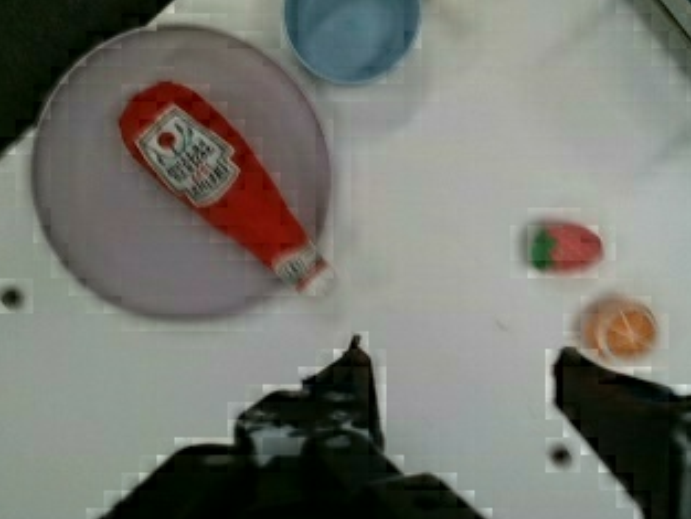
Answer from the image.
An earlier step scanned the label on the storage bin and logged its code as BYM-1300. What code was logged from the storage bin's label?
The code was BYM-1300
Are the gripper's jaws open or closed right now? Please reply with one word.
Open
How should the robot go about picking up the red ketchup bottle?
Grip it gently across its narrower part and lift it slowly so it doesn't slip or drag the plate.
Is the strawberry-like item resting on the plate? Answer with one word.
No
What distance separates the ketchup bottle located at <217, 184> from the camera in mm? No need to be exact.
522 mm
Less than 280 mm between the lens and the lilac plate located at <89, 228>?
no
